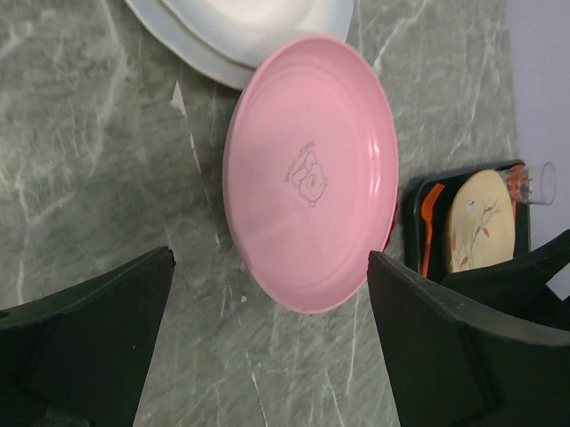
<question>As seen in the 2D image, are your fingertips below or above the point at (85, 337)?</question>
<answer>above</answer>
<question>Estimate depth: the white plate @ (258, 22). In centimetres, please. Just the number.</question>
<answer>25.9</answer>
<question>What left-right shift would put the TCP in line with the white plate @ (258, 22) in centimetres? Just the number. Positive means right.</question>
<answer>-1.5</answer>
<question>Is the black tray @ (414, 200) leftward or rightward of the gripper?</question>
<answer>right</answer>
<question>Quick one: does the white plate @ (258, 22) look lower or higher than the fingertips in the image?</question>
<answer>higher</answer>
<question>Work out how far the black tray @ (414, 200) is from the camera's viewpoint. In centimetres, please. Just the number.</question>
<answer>38.7</answer>
